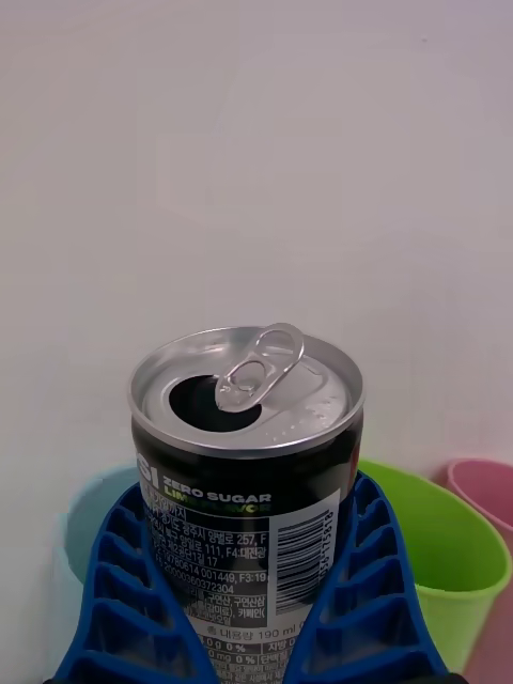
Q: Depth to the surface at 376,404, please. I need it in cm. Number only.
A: 39.3
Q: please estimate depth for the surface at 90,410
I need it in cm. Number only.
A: 30.5
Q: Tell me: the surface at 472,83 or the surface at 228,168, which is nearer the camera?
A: surface at 228,168
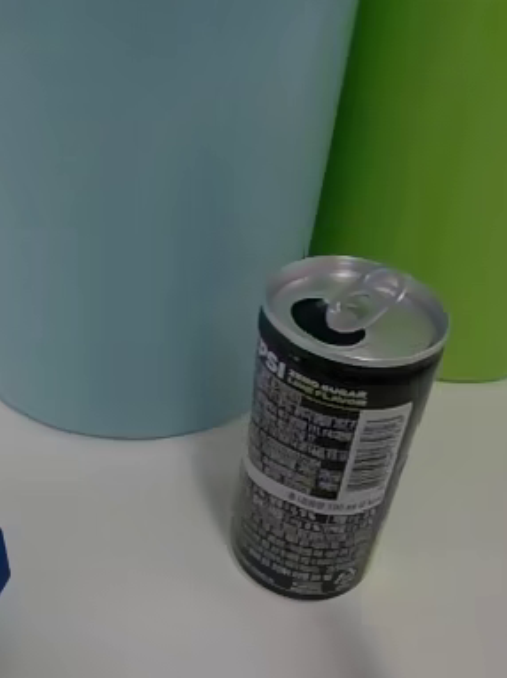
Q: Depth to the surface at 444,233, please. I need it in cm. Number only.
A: 29.3
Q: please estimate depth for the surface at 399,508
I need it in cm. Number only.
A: 27.1
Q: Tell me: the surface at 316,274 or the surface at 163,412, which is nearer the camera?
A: surface at 316,274
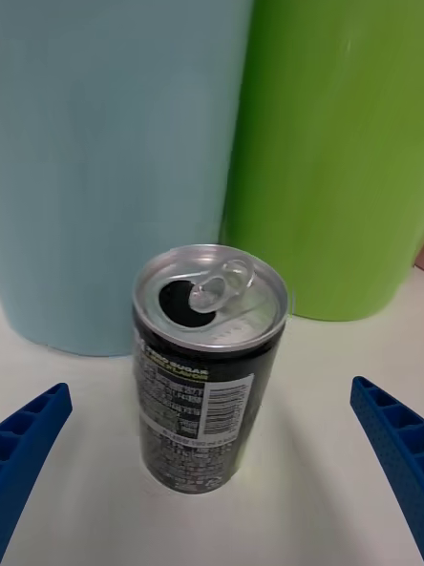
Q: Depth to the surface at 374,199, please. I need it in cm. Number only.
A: 20.7
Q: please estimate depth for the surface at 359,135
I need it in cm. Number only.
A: 18.5
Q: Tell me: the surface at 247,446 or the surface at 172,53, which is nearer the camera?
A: surface at 172,53
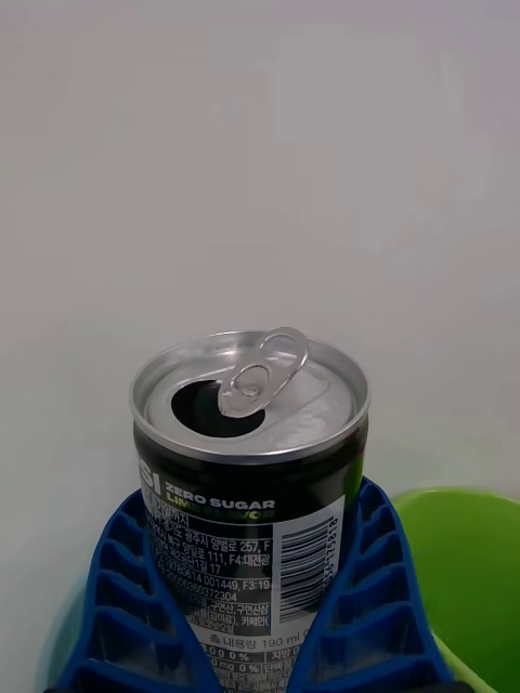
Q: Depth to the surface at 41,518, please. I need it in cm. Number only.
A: 22.4
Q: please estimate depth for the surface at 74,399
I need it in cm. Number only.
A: 20.6
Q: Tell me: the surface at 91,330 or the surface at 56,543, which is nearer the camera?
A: surface at 91,330
